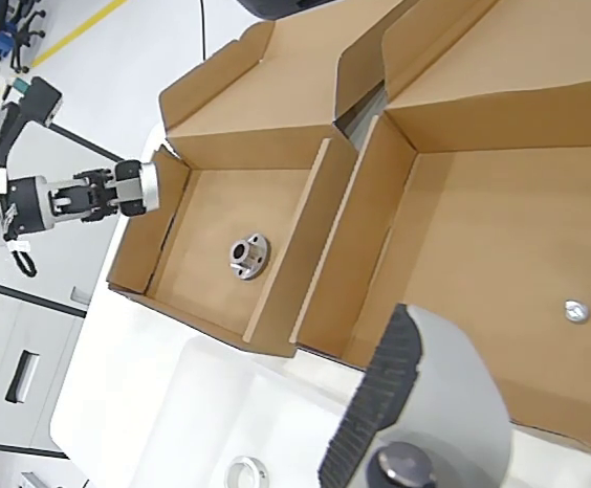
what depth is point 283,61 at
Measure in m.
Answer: approx. 0.760 meters
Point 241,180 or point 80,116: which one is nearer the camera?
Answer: point 241,180
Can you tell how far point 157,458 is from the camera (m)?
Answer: approx. 0.465 meters
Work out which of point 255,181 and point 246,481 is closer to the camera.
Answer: point 246,481
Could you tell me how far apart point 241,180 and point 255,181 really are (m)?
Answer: approx. 0.028 meters
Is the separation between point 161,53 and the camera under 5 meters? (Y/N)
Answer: Y
